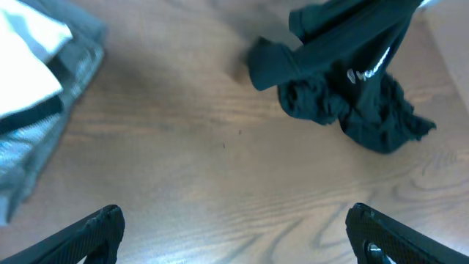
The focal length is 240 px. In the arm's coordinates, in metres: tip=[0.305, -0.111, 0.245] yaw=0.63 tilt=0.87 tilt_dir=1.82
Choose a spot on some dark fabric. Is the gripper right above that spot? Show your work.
Dark fabric: at (26, 117)
Where the gripper would land: (156, 214)
Offset right in the image: about -0.136 m
Offset up in the image: about 0.085 m
Image right, in the arm's axes = (cos(yaw), sin(yaw)) = (cos(0.63), sin(0.63)) = (0.808, 0.589)
Image up, in the arm's axes = (-sin(yaw), cos(yaw)) = (-0.589, 0.808)
Move = offset right * image right + offset up * image up = -0.136 * (0.808, 0.589) + 0.085 * (-0.589, 0.808) = (-0.160, -0.011) m
Goal = tip + move = (0.305, -0.111) + (-0.160, -0.011) = (0.145, -0.122) m
Length of the move = sqrt((-0.160)^2 + (-0.011)^2) = 0.160 m
Lined up (within 0.02 m)? 0.160 >= 0.02, so no
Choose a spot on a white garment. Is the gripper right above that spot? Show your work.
White garment: at (34, 36)
Where the gripper would land: (156, 214)
Offset right in the image: about -0.148 m
Offset up in the image: about 0.169 m
Image right, in the arm's axes = (cos(yaw), sin(yaw)) = (cos(0.63), sin(0.63)) = (0.808, 0.589)
Image up, in the arm's axes = (-sin(yaw), cos(yaw)) = (-0.589, 0.808)
Move = offset right * image right + offset up * image up = -0.148 * (0.808, 0.589) + 0.169 * (-0.589, 0.808) = (-0.219, 0.049) m
Goal = tip + move = (0.305, -0.111) + (-0.219, 0.049) = (0.086, -0.062) m
Length of the move = sqrt((-0.219)^2 + 0.049^2) = 0.224 m
Lined up (within 0.02 m)? 0.224 >= 0.02, so no
